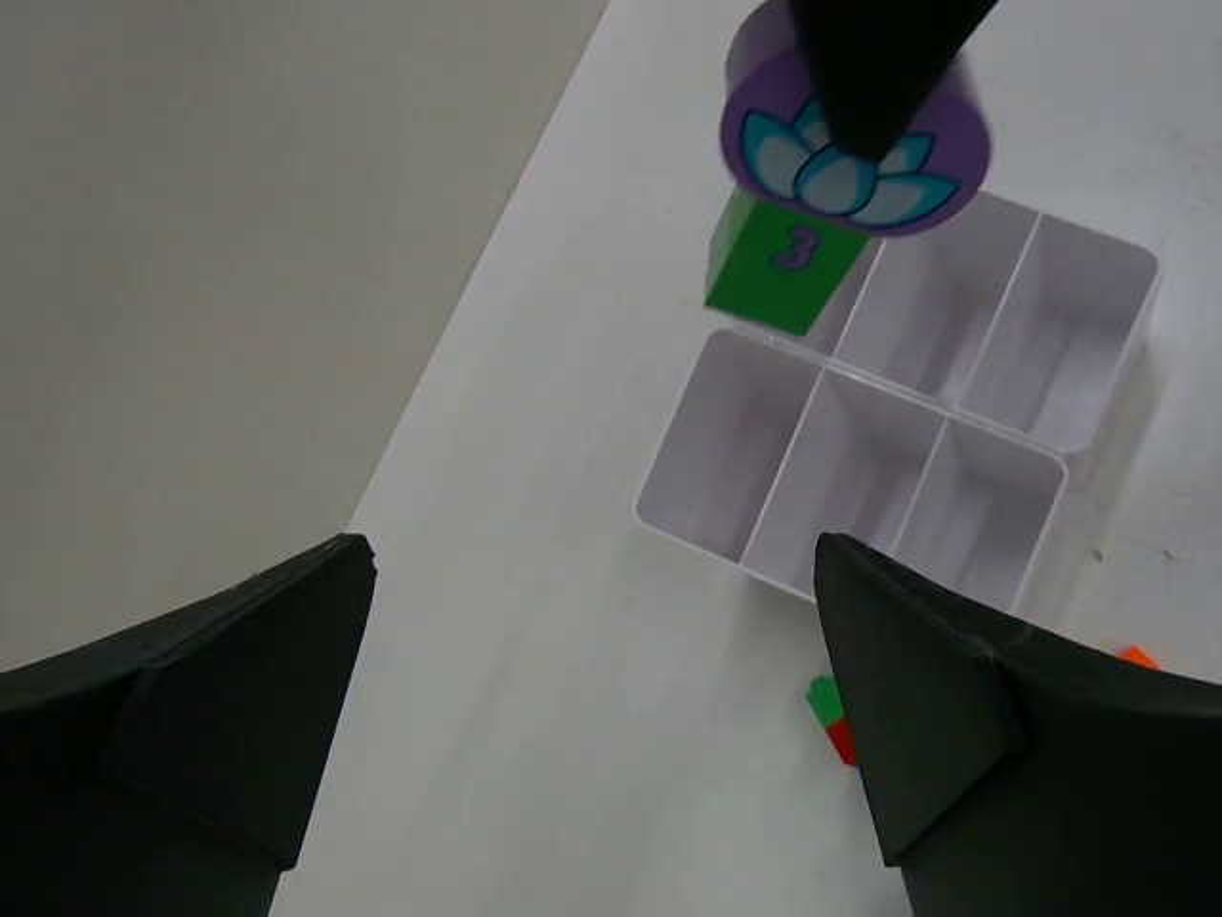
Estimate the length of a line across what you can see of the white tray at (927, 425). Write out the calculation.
Physical size: about 15.6 cm
Edge pixels: (744, 325), (1086, 472)
Apparent size = sqrt((1086 - 744)^2 + (472 - 325)^2) = 372 px
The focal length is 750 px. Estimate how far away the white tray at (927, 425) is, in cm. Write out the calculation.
Depth = focal length * physical size / apparent size = 750 * 15.6 / 372 = 31.5 cm
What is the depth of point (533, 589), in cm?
50.8
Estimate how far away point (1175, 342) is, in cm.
35.5
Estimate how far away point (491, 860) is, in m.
0.467
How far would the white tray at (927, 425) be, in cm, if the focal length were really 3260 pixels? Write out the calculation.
Depth = focal length * physical size / apparent size = 3260 * 15.6 / 372 = 136.7 cm
